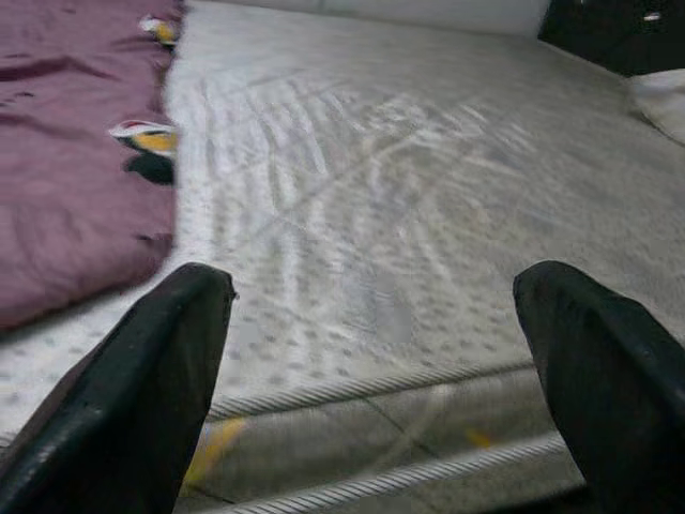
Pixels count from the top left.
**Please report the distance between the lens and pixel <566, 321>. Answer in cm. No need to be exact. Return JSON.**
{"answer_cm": 8}

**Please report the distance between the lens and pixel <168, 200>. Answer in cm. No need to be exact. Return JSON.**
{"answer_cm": 43}

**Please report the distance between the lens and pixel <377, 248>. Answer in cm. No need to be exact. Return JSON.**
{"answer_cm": 43}

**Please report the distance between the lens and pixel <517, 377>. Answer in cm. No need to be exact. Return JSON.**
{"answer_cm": 33}

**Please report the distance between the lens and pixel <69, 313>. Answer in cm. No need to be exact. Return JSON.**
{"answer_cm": 31}

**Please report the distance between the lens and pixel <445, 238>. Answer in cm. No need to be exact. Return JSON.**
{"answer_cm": 46}

